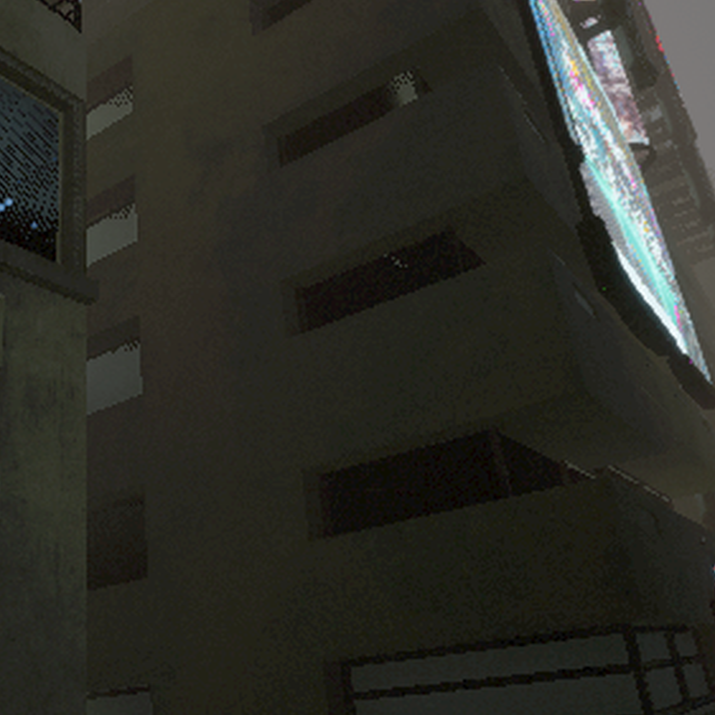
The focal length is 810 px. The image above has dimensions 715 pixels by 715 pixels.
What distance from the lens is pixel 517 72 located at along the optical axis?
1348 centimetres

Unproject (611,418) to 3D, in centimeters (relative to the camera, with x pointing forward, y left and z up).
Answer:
(1107, -326, -76)

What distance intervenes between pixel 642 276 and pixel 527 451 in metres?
5.70

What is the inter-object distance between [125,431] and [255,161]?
5053 mm

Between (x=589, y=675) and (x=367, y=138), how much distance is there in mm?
7847

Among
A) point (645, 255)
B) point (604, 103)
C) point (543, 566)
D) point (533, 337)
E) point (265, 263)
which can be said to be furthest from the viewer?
point (604, 103)

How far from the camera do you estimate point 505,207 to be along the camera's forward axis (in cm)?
1153

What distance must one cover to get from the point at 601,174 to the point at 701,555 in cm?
690

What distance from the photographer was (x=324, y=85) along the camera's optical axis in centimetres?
1317

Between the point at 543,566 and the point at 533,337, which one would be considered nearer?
the point at 543,566

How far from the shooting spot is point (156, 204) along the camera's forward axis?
47.8 ft

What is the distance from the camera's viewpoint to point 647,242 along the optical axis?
1862 centimetres

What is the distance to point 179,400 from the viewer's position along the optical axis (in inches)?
512

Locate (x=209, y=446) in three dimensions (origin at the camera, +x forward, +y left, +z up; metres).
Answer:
(12.44, 2.32, -1.34)

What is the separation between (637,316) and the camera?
45.3ft

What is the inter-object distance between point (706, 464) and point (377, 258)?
351 inches

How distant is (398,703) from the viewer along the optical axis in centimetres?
1048

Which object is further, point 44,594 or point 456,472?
point 456,472

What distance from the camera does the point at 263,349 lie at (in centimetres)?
1239

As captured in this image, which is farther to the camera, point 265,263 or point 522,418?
point 265,263

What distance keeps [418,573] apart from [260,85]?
28.4 ft

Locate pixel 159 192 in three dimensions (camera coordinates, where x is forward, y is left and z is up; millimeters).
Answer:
(14614, 3707, 3082)

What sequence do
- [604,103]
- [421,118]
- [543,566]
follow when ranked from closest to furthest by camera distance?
1. [543,566]
2. [421,118]
3. [604,103]
